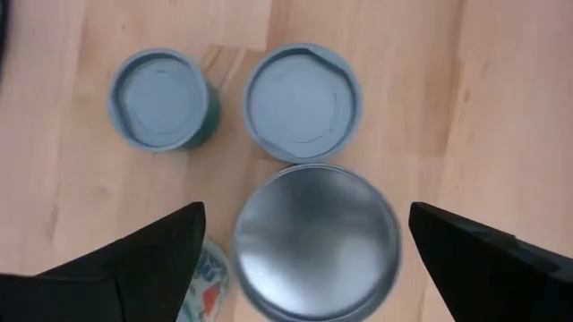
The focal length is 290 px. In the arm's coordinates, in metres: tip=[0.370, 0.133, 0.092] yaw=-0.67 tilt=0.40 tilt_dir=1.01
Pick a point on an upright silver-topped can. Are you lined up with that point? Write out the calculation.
Upright silver-topped can: at (315, 241)
Going straight down, the gripper lands at: (312, 210)
Error right in the picture ≈ 0.001 m
Error up in the picture ≈ -0.012 m
Picture right, in the arm's axes = (cos(yaw), sin(yaw)) = (cos(-0.67), sin(-0.67)) = (0.784, -0.621)
Picture up, in the arm's axes = (-sin(yaw), cos(yaw)) = (0.621, 0.784)
Move = error right × picture right + error up × picture up = 0.001 × (0.784, -0.621) + (-0.012) × (0.621, 0.784) = (-0.007, -0.010) m
Goal = tip + move = (0.370, 0.133) + (-0.007, -0.010) = (0.363, 0.123) m
Distance to move = √((-0.007)² + (-0.010)²) = 0.012 m
Lined up (within 0.02 m)? 0.012 < 0.02, so yes
